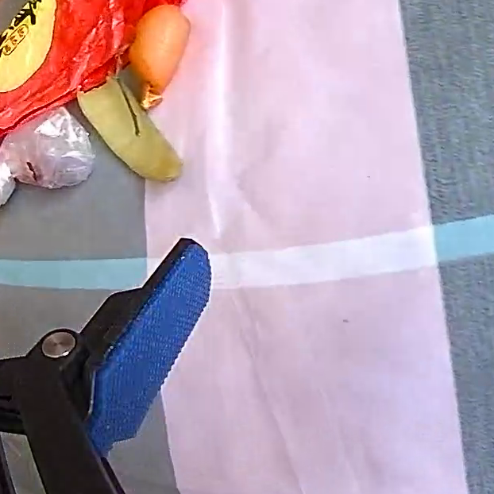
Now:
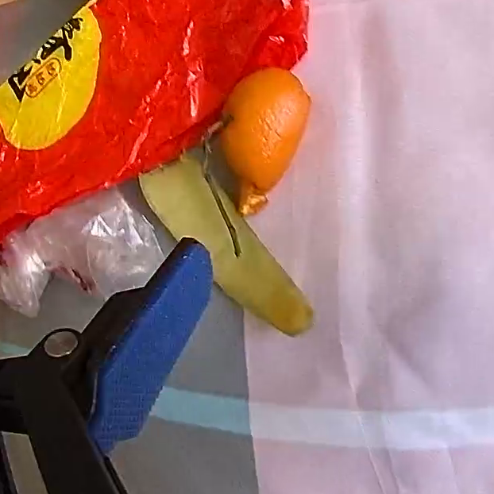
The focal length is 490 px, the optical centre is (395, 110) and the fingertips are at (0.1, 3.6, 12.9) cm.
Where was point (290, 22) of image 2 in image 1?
out of view
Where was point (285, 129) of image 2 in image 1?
[171, 44]
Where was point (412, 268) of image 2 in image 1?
[257, 134]
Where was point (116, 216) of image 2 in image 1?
[59, 120]
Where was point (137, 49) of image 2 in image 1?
[79, 10]
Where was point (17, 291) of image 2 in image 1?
out of view
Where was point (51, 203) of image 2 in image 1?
[16, 120]
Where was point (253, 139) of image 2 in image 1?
[150, 54]
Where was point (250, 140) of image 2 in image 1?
[148, 55]
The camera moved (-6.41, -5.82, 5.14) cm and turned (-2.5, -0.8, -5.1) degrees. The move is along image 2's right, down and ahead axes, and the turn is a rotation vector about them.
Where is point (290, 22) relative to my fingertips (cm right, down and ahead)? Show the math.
Match in image 1: out of view, so can't triangulate
Depth by eye: about 17.2 cm
Right of the camera: about -3.8 cm
Down from the camera: about -3.2 cm
Offset = (right, down, depth) - fingertips = (-3.8, -3.2, 17.2) - (0.1, 3.6, 12.9) = (-3.9, -6.8, 4.3) cm
Between the fingers? no
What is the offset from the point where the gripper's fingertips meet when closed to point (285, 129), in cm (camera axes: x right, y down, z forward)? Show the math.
Match in image 1: (171, 44)
Lens distortion: too large to triangulate
Depth by eye: about 16.3 cm
Right of the camera = (x - centre x) * depth / focal length = (285 - 395) * 16.3 / 490 = -3.7 cm
Down from the camera = (y - centre y) * depth / focal length = (129 - 110) * 16.3 / 490 = 0.6 cm
Offset = (right, down, depth) - fingertips = (-3.7, 0.6, 16.3) - (0.1, 3.6, 12.9) = (-3.8, -3.0, 3.4) cm
Between the fingers? no
